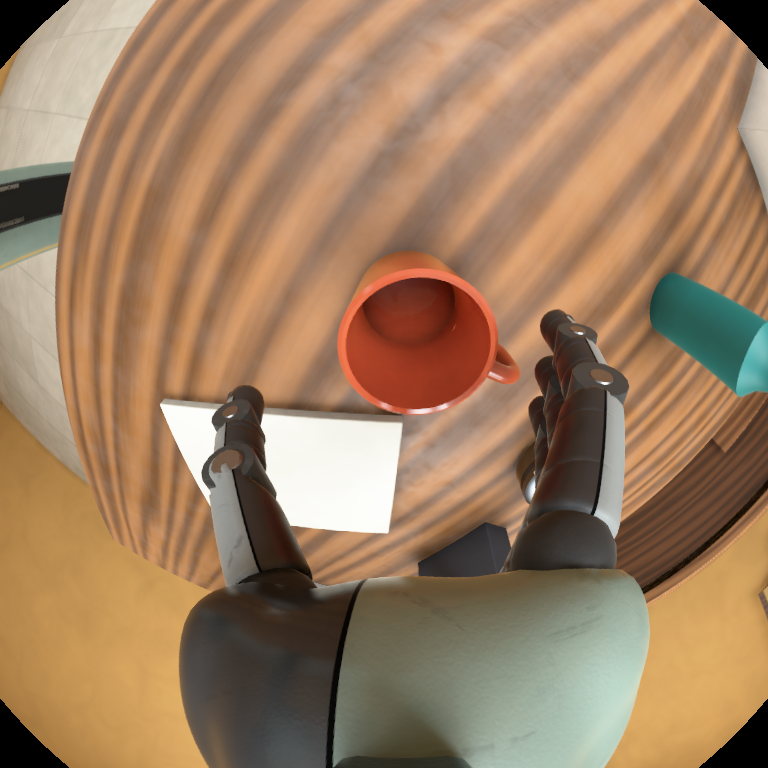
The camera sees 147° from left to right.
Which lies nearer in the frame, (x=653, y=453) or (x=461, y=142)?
(x=461, y=142)

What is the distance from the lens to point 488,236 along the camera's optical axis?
0.19 meters

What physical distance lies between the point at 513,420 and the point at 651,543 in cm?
145.4

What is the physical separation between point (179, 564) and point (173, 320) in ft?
2.46

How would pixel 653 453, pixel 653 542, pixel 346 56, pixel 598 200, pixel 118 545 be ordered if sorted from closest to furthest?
pixel 346 56
pixel 598 200
pixel 653 453
pixel 653 542
pixel 118 545

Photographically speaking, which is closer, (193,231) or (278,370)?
(193,231)

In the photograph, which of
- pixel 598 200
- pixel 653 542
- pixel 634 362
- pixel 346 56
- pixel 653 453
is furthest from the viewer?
pixel 653 542

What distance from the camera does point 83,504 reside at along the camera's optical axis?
1.73 metres

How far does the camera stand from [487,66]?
0.11 metres

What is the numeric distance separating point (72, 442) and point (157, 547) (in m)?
2.39

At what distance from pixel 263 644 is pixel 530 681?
0.102 feet

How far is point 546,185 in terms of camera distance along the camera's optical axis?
163 millimetres

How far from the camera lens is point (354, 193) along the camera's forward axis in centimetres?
17.4

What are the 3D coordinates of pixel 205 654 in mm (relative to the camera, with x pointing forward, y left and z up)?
(25, 26, -40)

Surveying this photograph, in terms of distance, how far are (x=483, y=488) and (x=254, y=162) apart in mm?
399

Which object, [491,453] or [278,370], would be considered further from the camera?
[491,453]

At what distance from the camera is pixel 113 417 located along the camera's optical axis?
0.951 feet

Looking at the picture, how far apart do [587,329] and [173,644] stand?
3312 millimetres

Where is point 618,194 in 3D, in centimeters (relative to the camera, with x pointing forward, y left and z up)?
(15.6, -19.2, 15.5)

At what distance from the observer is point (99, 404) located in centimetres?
27.9

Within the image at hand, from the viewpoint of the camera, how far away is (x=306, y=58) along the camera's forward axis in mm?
113

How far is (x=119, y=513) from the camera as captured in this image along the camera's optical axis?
455 millimetres

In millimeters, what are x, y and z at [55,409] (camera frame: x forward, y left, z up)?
(1367, 2687, -209)
